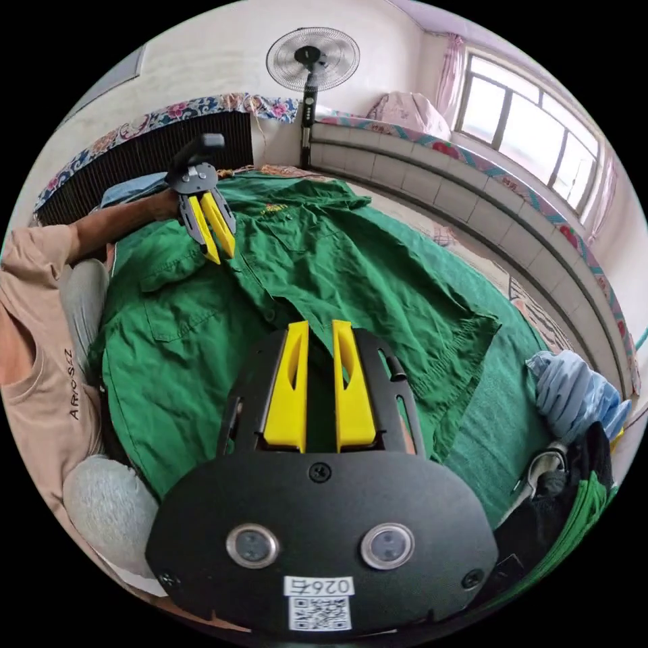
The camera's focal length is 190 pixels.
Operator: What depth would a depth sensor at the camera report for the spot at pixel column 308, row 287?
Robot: About 36.0 cm
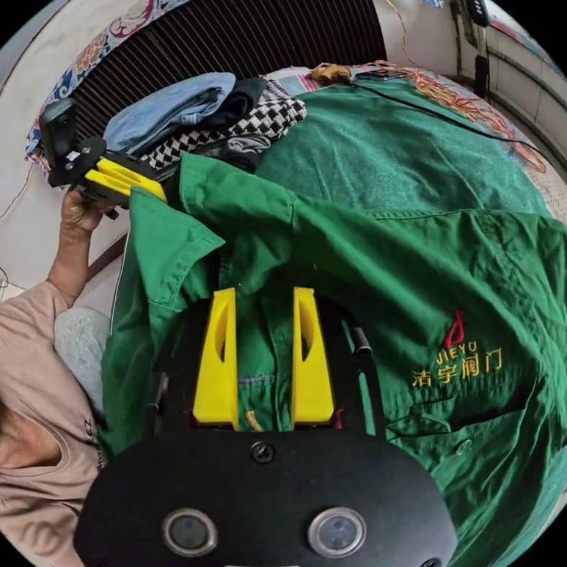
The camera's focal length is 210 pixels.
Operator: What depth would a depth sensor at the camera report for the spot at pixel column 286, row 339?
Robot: About 21.9 cm
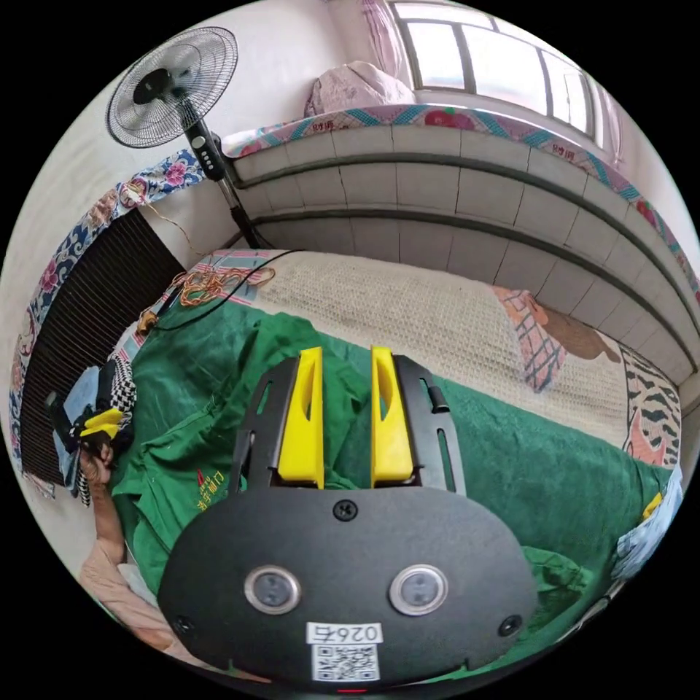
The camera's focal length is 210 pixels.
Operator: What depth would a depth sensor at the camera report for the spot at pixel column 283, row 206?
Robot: About 100.3 cm
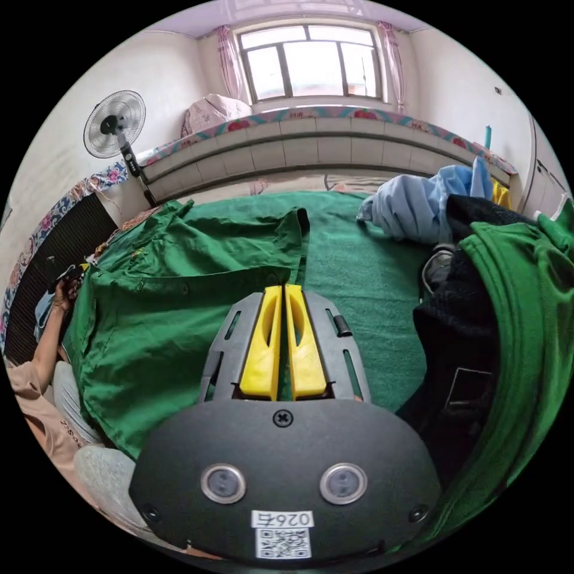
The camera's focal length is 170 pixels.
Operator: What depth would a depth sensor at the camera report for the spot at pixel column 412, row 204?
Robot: About 29.4 cm
